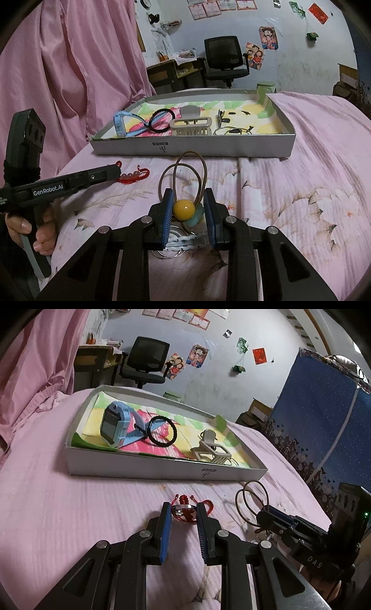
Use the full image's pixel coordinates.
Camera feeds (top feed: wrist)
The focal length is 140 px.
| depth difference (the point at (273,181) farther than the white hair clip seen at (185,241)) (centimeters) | 2.7 |
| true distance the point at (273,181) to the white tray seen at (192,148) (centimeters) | 10.4 |
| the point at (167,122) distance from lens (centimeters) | 29.5 |
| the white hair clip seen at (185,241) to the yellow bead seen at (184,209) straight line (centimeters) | 2.7 |
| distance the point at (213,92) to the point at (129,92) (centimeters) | 67.5 |
